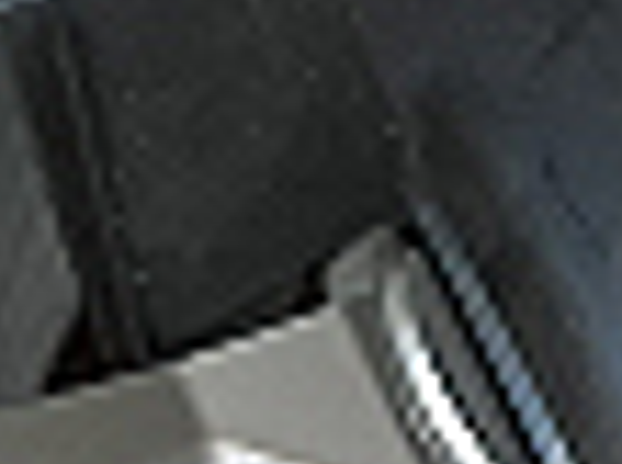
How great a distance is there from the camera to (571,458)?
379mm

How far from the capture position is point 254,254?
0.505m

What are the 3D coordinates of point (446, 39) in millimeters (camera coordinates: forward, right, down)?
(435, 61, -86)

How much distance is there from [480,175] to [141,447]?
0.702 ft

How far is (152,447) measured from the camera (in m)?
0.258

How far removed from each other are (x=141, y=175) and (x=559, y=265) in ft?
0.823

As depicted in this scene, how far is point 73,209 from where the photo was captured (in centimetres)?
54.8

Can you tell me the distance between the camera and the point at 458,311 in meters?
0.385

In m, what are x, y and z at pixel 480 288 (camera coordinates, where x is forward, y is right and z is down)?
(0.387, 0.067, 0.022)

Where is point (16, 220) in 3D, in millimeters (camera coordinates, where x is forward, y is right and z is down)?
(551, -151, -7)

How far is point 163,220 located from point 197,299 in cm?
5.0

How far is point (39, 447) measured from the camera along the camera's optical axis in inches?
9.13

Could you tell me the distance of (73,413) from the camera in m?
0.245

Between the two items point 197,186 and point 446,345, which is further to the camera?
point 197,186

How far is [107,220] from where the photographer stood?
0.554 meters

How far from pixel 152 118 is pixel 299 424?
0.968 feet

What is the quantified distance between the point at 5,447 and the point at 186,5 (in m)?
0.377

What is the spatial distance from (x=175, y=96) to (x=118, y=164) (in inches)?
1.94

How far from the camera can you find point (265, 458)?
0.284 metres
